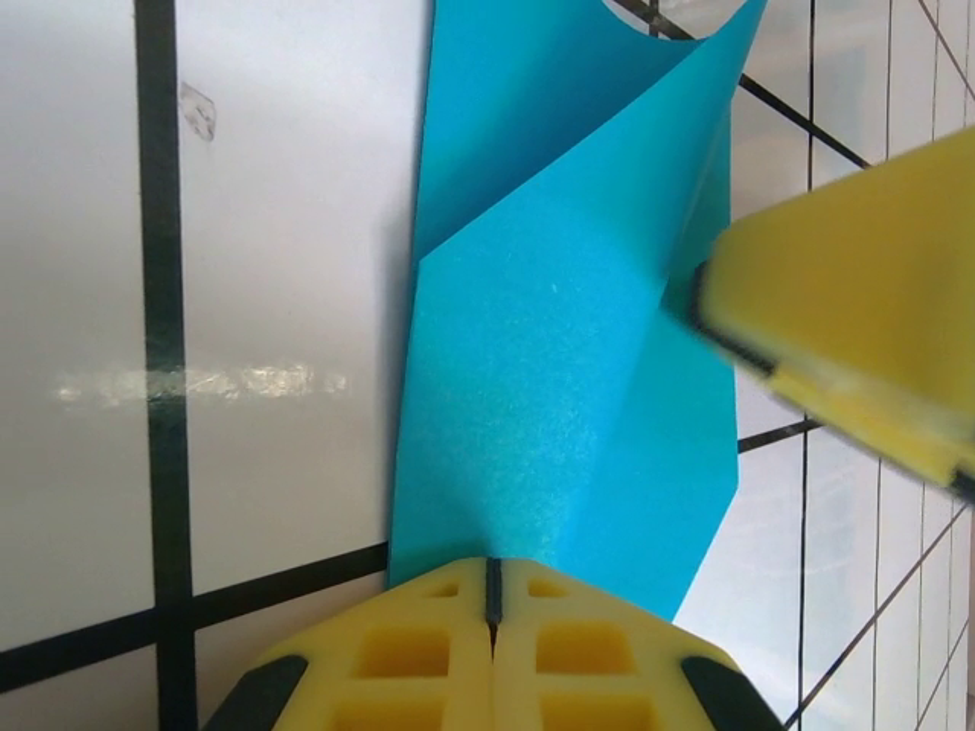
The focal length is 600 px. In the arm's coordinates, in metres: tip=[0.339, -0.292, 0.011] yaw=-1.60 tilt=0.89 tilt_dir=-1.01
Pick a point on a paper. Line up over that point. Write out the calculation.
Paper: at (567, 427)
Where the gripper would land: (470, 579)
Error right in the image ≈ 0.014 m
Error up in the image ≈ 0.024 m
Image right, in the arm's axes = (cos(yaw), sin(yaw)) = (cos(-1.60), sin(-1.60)) = (-0.029, -1.000)
Image up, in the arm's axes = (-sin(yaw), cos(yaw)) = (1.000, -0.029)
Move = error right * image right + error up * image up = 0.014 * (-0.029, -1.000) + 0.024 * (1.000, -0.029) = (0.024, -0.015) m
New position = tip + move = (0.339, -0.292) + (0.024, -0.015) = (0.363, -0.307) m
Distance to move = sqrt(0.024^2 + (-0.015)^2) = 0.028 m
Lined up before the move (within 0.02 m)? 0.028 >= 0.02, so no
